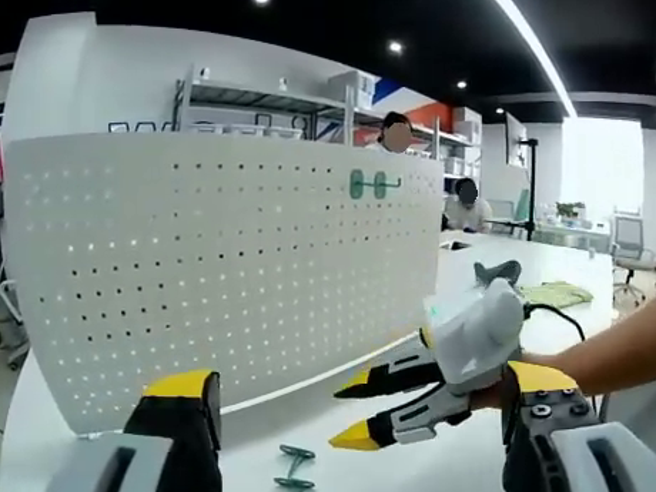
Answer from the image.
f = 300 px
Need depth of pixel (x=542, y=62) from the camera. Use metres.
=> 2.21 m.
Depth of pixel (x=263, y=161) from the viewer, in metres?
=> Looks like 0.35 m.
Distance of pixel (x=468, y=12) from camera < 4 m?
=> Yep.
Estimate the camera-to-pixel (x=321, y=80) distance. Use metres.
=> Somewhere near 3.11 m.
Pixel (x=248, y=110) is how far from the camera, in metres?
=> Its depth is about 2.67 m.
